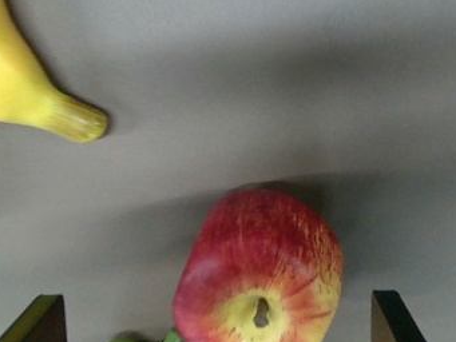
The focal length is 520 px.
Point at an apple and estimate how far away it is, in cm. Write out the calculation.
Pixel: (260, 285)
Opposite edges: (190, 252), (333, 316)
Span in pixels = sqrt((333 - 190)^2 + (316 - 252)^2) = 157 px
Actual span: about 6.0 cm
Depth = focal length * actual span / span in pixels = 520 * 6.0 / 157 = 19.9 cm
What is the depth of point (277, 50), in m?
0.23
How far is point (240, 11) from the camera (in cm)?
22.4
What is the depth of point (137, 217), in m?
0.26
